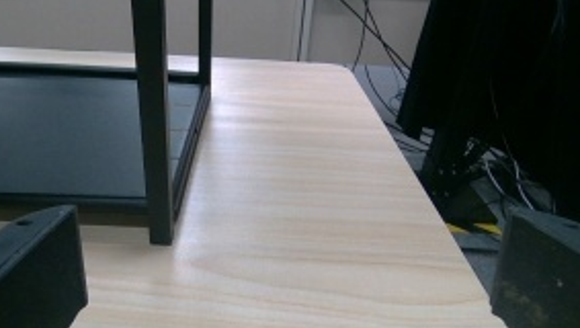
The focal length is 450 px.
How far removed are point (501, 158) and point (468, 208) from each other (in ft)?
0.594

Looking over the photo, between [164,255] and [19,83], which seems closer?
[164,255]

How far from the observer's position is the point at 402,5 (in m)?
1.464

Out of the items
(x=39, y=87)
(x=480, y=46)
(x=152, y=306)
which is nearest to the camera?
(x=152, y=306)

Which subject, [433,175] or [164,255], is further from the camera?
[433,175]

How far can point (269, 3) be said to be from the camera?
4.623ft

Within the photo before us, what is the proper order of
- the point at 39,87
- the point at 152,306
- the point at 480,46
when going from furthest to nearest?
the point at 480,46 > the point at 39,87 > the point at 152,306

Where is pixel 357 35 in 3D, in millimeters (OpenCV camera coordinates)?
(213, -410, 1492)

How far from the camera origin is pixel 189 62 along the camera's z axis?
0.406 metres

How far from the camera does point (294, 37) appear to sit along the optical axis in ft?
4.817

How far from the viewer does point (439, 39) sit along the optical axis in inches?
47.76

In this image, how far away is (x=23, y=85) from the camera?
0.275 meters

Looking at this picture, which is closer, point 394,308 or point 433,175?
point 394,308

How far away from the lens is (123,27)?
4.366ft

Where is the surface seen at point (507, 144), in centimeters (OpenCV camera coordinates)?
(58.5, -5.0, 127.5)

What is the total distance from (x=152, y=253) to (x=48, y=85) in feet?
0.603

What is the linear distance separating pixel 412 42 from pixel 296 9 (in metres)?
0.399

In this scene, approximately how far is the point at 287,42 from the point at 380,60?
31.4 centimetres

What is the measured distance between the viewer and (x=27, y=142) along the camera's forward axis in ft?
0.683

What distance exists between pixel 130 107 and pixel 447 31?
1.107m

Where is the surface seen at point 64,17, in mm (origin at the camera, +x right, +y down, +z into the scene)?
(-668, -434, 1286)

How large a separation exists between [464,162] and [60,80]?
1169 millimetres

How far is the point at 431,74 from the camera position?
125.1 cm
